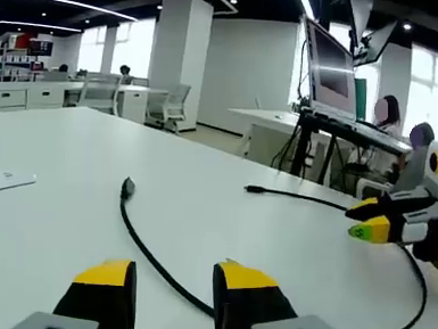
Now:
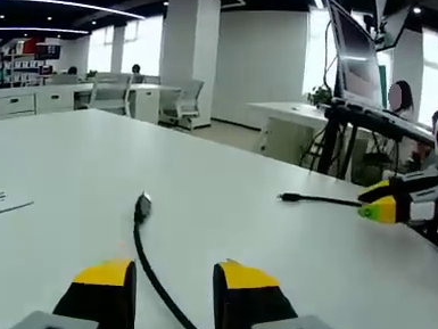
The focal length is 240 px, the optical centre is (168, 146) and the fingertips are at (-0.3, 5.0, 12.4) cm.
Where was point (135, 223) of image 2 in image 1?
[122, 199]
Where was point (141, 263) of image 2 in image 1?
[131, 236]
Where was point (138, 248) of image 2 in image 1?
[125, 222]
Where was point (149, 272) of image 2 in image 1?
[139, 243]
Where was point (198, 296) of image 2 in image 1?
[186, 272]
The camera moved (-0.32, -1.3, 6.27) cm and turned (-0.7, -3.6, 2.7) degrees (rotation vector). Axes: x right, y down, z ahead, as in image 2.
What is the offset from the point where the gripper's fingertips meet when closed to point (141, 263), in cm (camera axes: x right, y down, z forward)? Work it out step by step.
In image 1: (131, 236)
Lens distortion: too large to triangulate
Depth by eye ≈ 17.6 cm
Right of the camera ≈ -2.1 cm
Down from the camera ≈ 9.4 cm
Offset = (right, down, depth) - fingertips = (-2.1, 9.4, 17.6) - (-0.3, 5.0, 12.4) = (-1.8, 4.4, 5.2) cm
Between the fingers? no
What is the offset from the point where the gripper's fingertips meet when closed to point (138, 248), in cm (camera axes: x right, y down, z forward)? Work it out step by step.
In image 1: (125, 222)
Lens distortion: too large to triangulate
Depth by eye ≈ 19.2 cm
Right of the camera ≈ -2.6 cm
Down from the camera ≈ 8.8 cm
Offset = (right, down, depth) - fingertips = (-2.6, 8.8, 19.2) - (-0.3, 5.0, 12.4) = (-2.3, 3.8, 6.8) cm
Between the fingers? no
